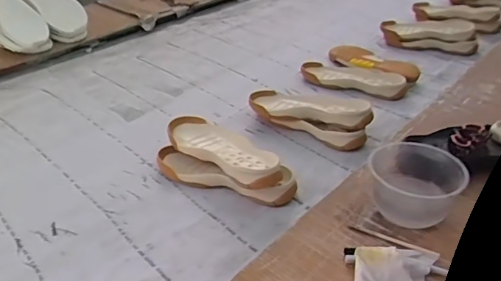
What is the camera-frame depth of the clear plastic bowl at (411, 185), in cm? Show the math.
Opposite edges: (371, 182), (469, 182)
Physical span across the view ≈ 14.4 cm
Span in the image = 469 - 371 = 98 px
Focal length ≈ 480 px
Distance = focal length * physical span / span in the image = 480 * 14.4 / 98 = 70.5 cm
